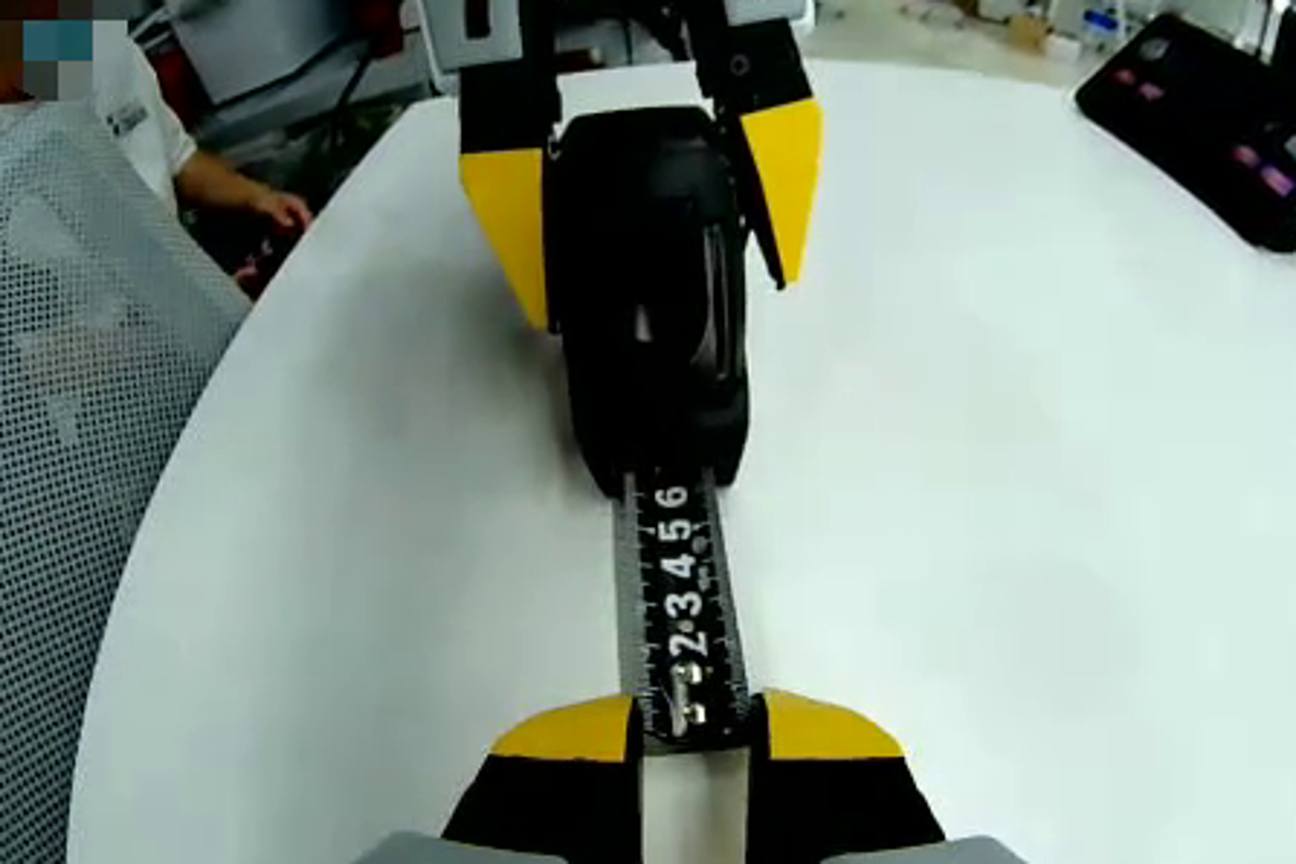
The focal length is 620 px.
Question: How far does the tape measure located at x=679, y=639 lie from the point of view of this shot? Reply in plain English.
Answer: The camera is separated from the tape measure located at x=679, y=639 by 13cm.

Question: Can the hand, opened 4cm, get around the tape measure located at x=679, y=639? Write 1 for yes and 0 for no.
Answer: 1

